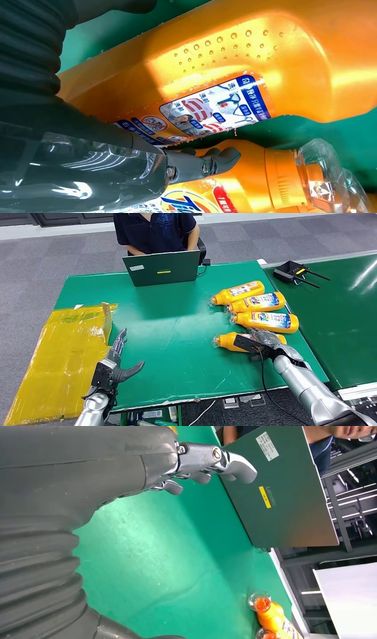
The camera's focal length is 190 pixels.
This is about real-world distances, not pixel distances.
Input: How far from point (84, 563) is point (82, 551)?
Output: 14 mm
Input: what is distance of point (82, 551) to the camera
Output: 207 mm
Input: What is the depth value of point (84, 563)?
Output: 205 mm
